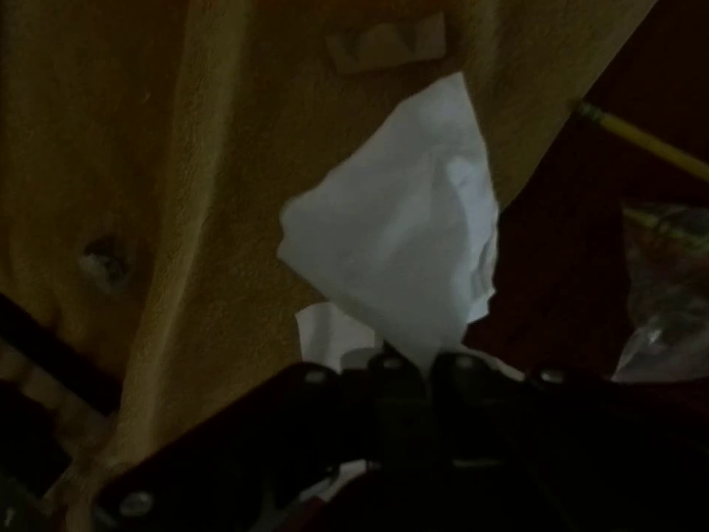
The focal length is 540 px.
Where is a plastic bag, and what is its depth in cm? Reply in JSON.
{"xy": [701, 251], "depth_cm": 30.1}
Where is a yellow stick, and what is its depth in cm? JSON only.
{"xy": [632, 133], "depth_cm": 29.9}
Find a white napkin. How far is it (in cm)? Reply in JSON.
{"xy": [388, 243], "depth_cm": 13.6}
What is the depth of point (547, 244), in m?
0.337
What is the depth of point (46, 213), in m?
0.404
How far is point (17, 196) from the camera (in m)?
0.405
